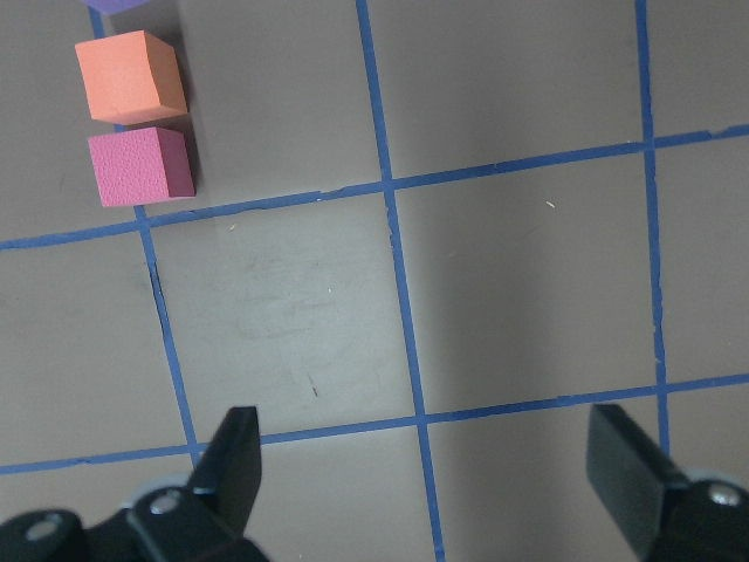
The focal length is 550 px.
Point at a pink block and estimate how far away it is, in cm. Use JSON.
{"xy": [141, 166], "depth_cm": 46.0}
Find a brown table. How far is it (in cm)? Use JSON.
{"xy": [527, 293], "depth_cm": 52.8}
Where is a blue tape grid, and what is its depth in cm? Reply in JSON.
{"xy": [397, 233], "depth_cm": 52.1}
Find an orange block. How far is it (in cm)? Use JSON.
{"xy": [130, 77], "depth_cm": 45.1}
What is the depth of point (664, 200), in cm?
50.7
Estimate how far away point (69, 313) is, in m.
0.548
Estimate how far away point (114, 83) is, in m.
0.452
